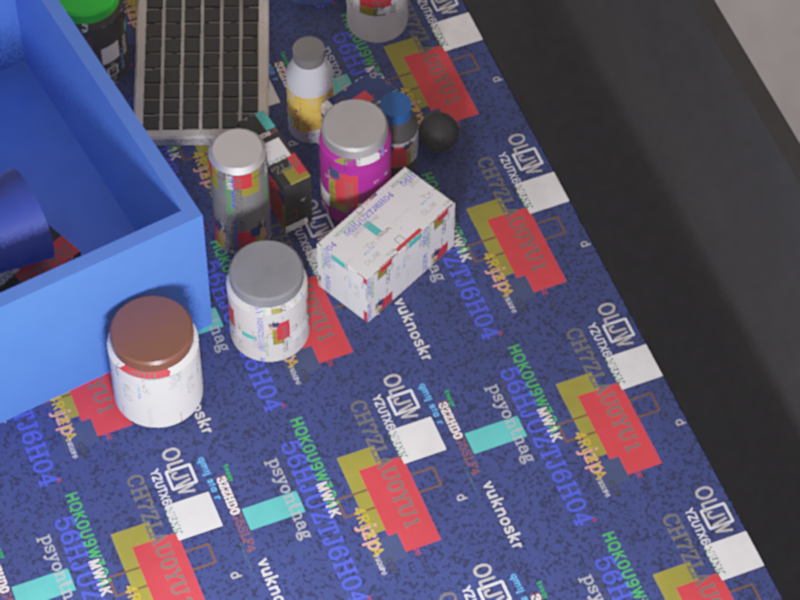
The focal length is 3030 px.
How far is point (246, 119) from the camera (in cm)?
284.3
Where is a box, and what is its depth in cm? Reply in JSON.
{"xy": [283, 175], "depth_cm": 280.6}
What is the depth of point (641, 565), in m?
2.653
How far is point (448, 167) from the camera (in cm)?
290.1
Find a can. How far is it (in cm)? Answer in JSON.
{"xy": [239, 189], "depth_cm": 275.2}
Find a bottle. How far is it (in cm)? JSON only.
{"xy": [401, 131], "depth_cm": 284.3}
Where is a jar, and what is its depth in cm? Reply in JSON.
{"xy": [353, 156], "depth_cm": 277.1}
